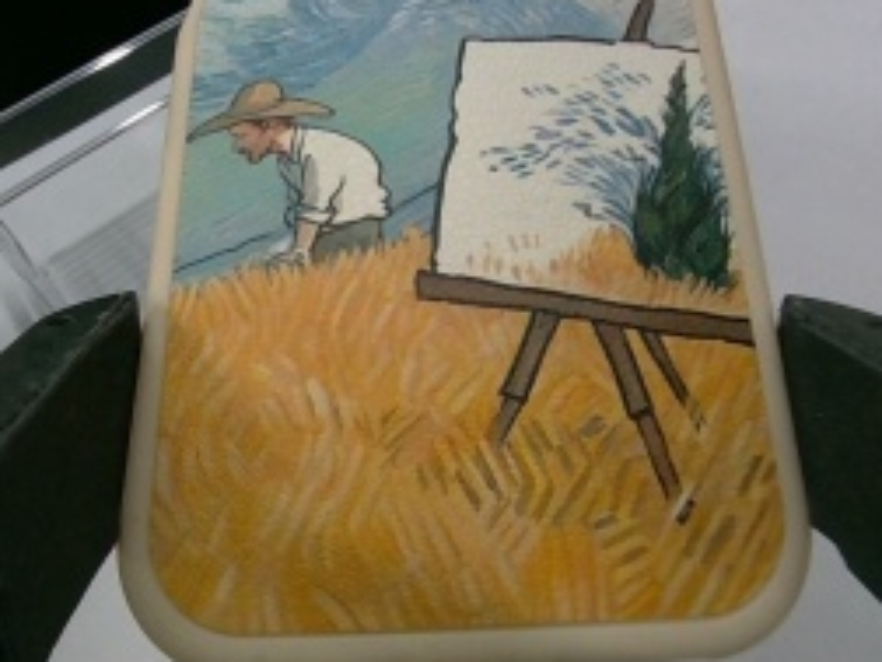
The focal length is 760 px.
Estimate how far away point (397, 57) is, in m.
0.096
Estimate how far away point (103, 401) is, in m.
0.077
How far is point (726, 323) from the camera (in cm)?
8.4
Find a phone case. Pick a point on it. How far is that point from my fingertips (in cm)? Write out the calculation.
Where the fingertips would meet: pixel (447, 331), depth ≈ 11.2 cm
Phone case: pixel (463, 474), depth ≈ 8.0 cm
Ahead = object depth − fingertip depth = 8.0 − 11.2 = -3.2 cm
Right of the fingertips ≈ -0.1 cm
Down from the fingertips ≈ 1.3 cm
Straight-line distance = √(ahead² + right² + down²) = √((-3.2)² + (-0.1)² + 1.3²) = 3.5 cm
